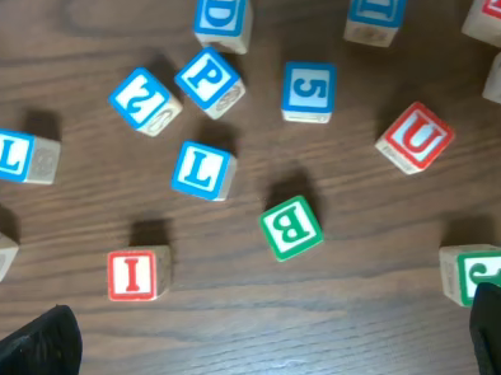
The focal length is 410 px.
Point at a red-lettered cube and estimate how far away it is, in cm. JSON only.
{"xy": [416, 139], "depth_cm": 23.8}
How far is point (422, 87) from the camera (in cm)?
26.9
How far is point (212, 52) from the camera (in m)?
0.253
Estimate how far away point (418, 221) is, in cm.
26.5
